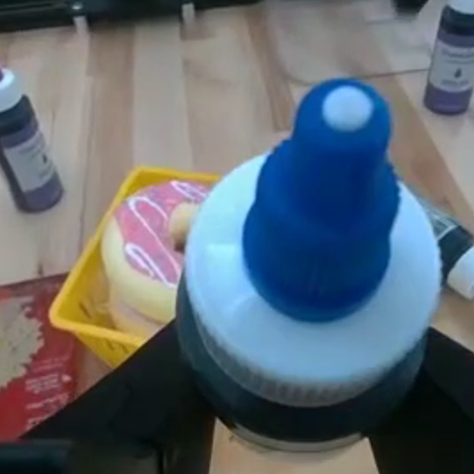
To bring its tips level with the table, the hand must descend 7.2 inches.
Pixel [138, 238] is 3.0 inches above the table.
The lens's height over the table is 10.9 inches.
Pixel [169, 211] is 2.8 inches above the table.
